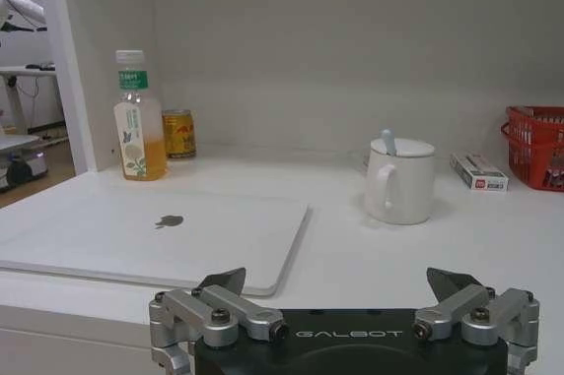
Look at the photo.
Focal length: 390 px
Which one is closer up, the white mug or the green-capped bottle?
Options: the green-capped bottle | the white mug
the white mug
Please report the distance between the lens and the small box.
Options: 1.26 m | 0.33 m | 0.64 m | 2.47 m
0.64 m
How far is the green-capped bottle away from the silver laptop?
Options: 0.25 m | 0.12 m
0.25 m
